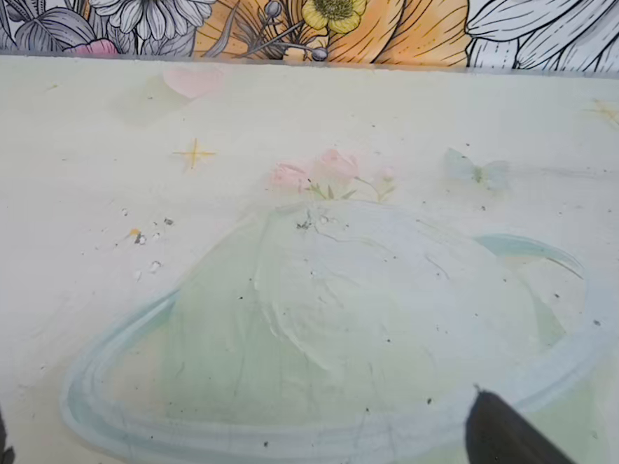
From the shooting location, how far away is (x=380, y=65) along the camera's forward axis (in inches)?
18.40

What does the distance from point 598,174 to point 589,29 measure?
183 mm

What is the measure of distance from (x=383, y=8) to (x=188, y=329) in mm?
331

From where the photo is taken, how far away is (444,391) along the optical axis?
23.5 cm

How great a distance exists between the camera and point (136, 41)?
43.0 cm

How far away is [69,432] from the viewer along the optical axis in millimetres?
198

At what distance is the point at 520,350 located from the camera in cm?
25.5

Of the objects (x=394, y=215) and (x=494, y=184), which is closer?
(x=394, y=215)

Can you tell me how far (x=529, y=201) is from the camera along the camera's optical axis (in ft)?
1.073

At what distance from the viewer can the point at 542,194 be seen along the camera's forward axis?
13.09 inches

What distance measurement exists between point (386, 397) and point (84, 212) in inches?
7.60

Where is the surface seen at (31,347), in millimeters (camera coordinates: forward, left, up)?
(218, 133, -51)

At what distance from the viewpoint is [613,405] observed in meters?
0.243

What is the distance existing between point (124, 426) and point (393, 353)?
0.126m

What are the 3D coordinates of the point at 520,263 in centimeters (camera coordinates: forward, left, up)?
(29.1, -11.5, -1.4)

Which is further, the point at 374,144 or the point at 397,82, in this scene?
the point at 397,82

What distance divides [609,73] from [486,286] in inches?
13.33

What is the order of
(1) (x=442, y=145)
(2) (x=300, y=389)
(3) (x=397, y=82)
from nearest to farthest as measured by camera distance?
(2) (x=300, y=389)
(1) (x=442, y=145)
(3) (x=397, y=82)

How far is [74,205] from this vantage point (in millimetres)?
277

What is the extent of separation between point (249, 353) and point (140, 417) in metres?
0.055

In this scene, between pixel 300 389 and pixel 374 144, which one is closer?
pixel 300 389

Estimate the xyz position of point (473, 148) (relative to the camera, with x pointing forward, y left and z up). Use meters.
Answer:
(0.359, -0.116, 0.059)

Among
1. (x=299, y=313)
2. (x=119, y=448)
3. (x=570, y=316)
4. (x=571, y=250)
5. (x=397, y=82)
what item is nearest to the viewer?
(x=119, y=448)
